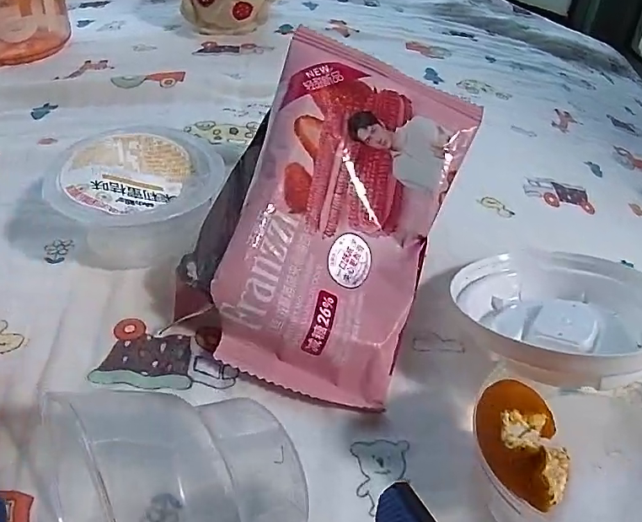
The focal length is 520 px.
Estimate the distance between the camera and point <405, 299>. Answer in inches. Round it.

7

the depth at point <537, 35> in inches? Round it.

22

Find the depth of point <97, 295>. Answer in inches. Round it.

7

Estimate how far from the lens point <410, 287> is. Answer in inches. Round it.

7

the depth at point <583, 503> in inches? Round it.

5

Give the depth of point <152, 207> relative to the camera. Answer in inches. Round it.

7

Point <64, 72> — depth in inches? Round it.

13

